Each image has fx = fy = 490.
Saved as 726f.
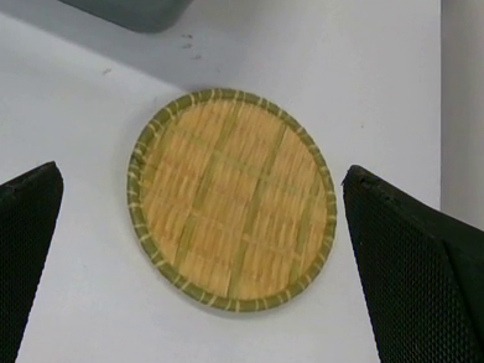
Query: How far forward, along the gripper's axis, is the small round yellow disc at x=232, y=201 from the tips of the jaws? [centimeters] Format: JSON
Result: {"answer_cm": 11.2}
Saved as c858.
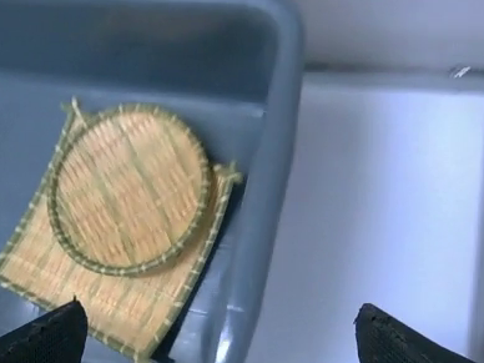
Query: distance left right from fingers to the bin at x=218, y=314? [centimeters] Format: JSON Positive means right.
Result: {"right_cm": -0.9}
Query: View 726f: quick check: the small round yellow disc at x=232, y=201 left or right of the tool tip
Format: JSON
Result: {"answer": "right"}
